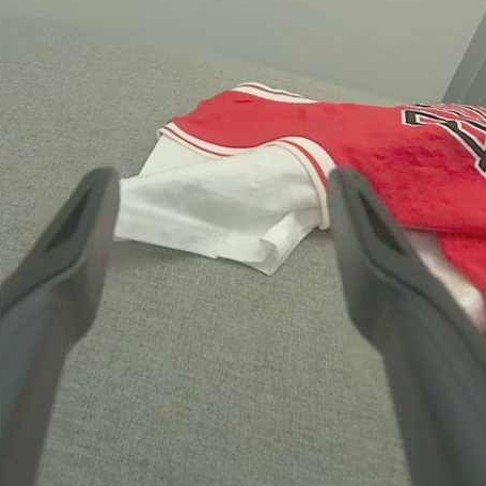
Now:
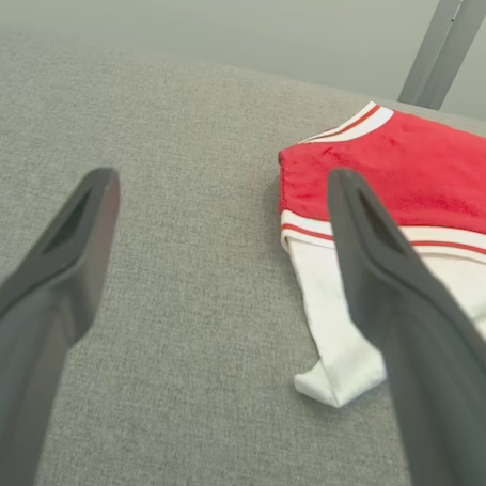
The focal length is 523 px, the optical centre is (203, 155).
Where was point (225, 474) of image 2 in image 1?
[271, 443]
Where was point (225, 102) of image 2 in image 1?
hidden
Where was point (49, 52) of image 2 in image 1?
[104, 48]
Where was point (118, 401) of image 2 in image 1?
[173, 369]
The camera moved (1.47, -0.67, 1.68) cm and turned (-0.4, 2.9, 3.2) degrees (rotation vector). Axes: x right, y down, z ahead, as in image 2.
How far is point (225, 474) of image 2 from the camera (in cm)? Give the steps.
In image 1: (271, 443)
Lens distortion: small
With the camera's turn undone = (271, 443) rotated by (0.4, -2.9, -3.2) degrees = (260, 433)
Parallax in y = 433 - 474 = -41 px
Pixels from centre = 433 - 155 = 278 px
Depth = (focal length * move down - pixels from centre * move ahead) / parallax = (523 * (-0.67) - 278 * 1.68) / (-41) = (-350.41 - 467.04) / (-41) = -817.45 / (-41) = 19.9 cm
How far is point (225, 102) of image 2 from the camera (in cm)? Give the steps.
In image 1: hidden, so can't triangulate
Estimated depth ≈ 42.8 cm
